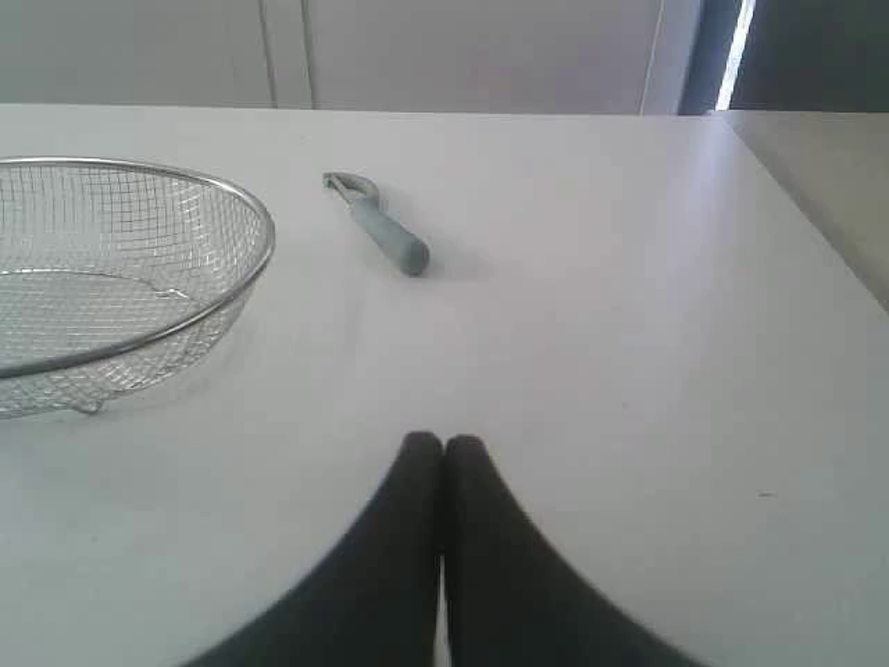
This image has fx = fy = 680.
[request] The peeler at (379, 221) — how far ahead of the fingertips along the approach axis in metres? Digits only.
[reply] 0.376
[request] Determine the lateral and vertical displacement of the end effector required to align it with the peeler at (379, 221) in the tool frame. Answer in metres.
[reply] 0.042 to the left / 0.040 down
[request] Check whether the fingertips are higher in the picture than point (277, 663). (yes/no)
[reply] yes
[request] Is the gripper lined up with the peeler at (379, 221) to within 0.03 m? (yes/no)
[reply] no
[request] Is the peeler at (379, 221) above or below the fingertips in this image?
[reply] above
